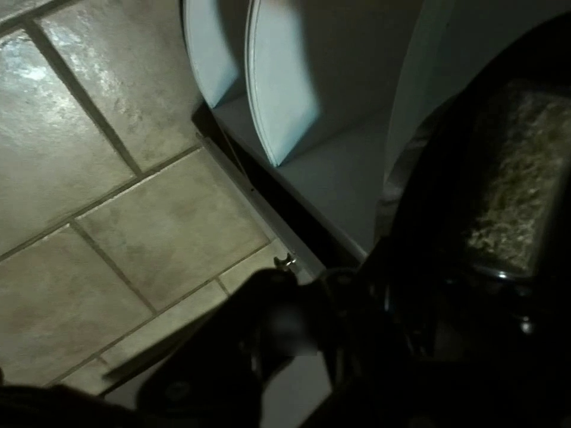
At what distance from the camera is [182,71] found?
785 mm

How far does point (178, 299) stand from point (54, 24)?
0.592 m

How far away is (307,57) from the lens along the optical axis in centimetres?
50.4

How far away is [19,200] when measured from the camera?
77.2 centimetres

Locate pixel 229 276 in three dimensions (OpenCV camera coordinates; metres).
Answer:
(-0.131, 0.148, 1.039)

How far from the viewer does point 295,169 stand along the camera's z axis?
1.805ft

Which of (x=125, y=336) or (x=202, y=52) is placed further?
(x=125, y=336)

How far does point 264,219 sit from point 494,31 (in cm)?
34.8

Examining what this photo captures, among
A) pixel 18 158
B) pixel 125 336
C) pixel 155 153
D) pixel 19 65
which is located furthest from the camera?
pixel 125 336

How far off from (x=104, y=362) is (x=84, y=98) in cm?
58.8

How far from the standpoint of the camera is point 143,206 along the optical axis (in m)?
0.872

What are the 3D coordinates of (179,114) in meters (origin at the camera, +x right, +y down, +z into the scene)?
(-0.193, -0.183, 0.817)

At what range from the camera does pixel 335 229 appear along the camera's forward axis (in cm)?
46.0

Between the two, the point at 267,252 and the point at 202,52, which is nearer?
the point at 202,52

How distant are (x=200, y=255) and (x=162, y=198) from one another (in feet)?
0.542

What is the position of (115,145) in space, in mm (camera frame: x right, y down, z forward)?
(-302, -122, 797)

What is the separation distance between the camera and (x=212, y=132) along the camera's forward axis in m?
0.816

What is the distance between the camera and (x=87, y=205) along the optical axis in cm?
82.5

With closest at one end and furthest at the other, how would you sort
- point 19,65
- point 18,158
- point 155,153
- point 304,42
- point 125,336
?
1. point 304,42
2. point 19,65
3. point 18,158
4. point 155,153
5. point 125,336

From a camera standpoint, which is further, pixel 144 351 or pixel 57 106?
pixel 144 351

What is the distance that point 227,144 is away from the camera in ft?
2.599

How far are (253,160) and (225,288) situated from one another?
0.449 metres

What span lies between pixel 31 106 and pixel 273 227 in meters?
0.468
